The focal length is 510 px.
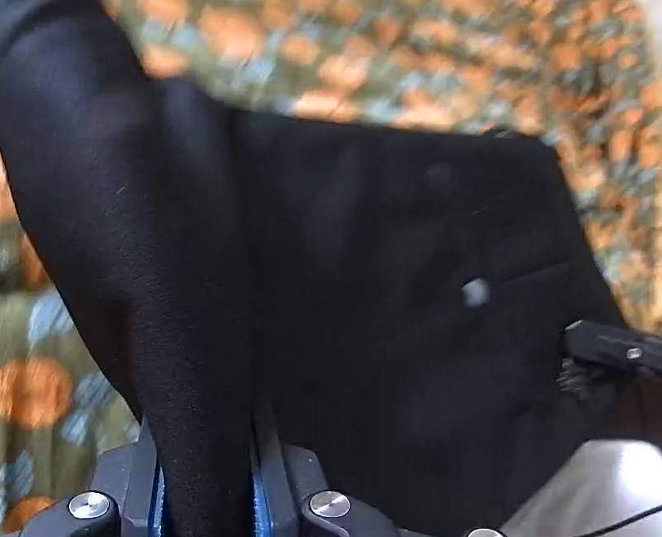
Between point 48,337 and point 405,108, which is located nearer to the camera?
point 48,337

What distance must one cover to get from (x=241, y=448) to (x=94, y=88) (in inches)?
3.58

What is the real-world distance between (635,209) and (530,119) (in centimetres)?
21.1

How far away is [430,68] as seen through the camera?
0.487 m

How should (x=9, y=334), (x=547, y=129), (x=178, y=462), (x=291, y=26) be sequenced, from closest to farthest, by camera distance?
(x=178, y=462)
(x=9, y=334)
(x=291, y=26)
(x=547, y=129)

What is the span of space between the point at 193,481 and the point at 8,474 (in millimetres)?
95

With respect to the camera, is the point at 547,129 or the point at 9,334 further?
the point at 547,129

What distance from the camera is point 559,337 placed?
0.838ft

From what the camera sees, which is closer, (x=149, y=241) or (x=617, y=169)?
(x=149, y=241)

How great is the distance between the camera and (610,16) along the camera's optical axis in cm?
70.6

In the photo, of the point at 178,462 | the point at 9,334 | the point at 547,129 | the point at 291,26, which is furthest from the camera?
the point at 547,129

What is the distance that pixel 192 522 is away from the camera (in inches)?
3.25

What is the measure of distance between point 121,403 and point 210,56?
226mm

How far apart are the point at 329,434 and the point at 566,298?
171 millimetres

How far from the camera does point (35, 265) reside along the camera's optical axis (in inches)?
6.75

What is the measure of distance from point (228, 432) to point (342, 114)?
291 millimetres

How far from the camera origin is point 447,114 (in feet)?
1.436

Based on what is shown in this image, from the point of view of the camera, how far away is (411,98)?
41.8 cm

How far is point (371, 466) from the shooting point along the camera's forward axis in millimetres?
171

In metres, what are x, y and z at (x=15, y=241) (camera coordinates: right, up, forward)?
(-0.120, 0.011, 0.170)

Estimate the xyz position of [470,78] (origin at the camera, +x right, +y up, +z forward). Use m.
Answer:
(0.160, 0.201, 0.518)

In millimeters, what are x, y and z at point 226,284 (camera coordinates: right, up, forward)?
(-22, -3, 106)

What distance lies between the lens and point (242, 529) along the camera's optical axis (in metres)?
0.087
